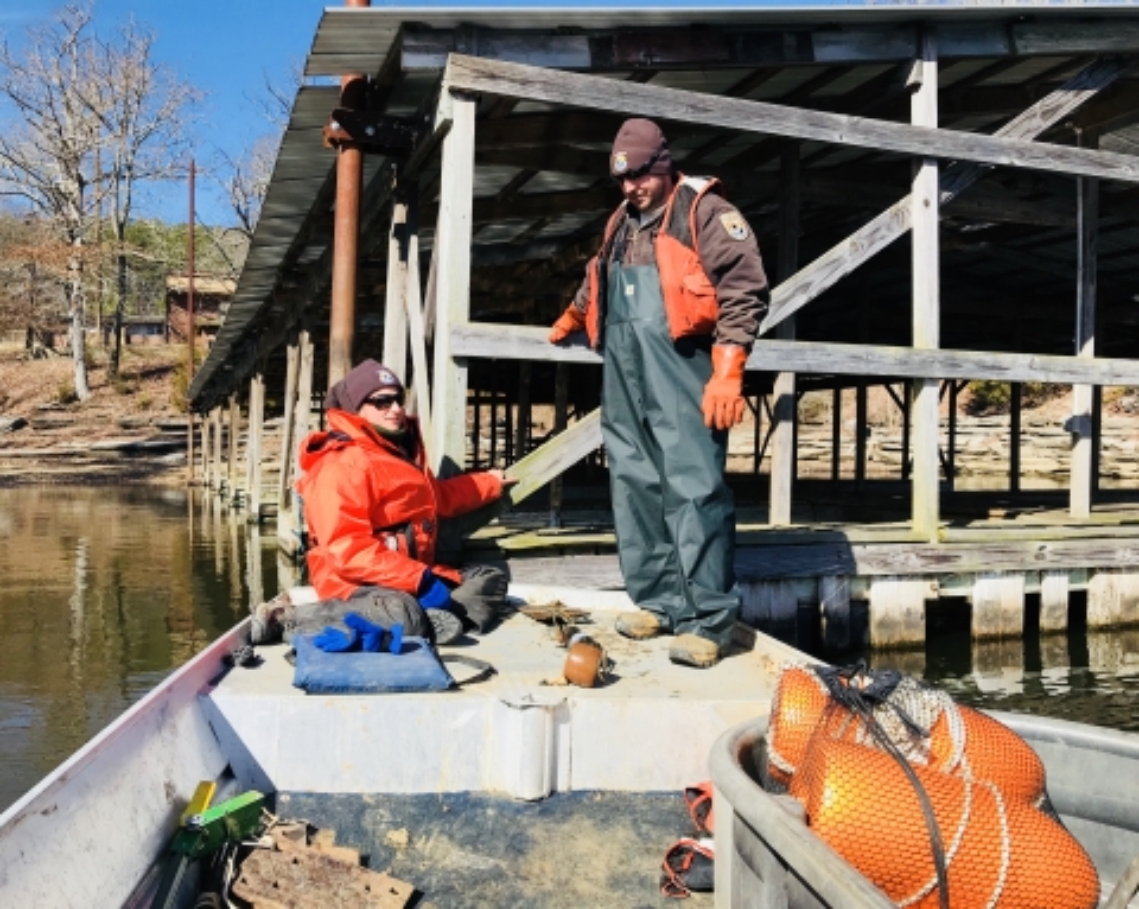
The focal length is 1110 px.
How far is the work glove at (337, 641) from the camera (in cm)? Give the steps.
Edges: (312, 639), (357, 639)
Real size ≈ 15.0 cm
Apparent size = 357 − 312 = 45 px
Distance = focal length × real size ÷ apparent size = 1110 × 15.0 ÷ 45 = 370.0 cm
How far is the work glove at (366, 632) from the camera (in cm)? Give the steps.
Edges: (342, 620), (384, 644)
Real size ≈ 16.4 cm
Apparent size = √((384 − 342)² + (644 − 620)²) = 48 px
Distance = focal length × real size ÷ apparent size = 1110 × 16.4 ÷ 48 = 379.2 cm
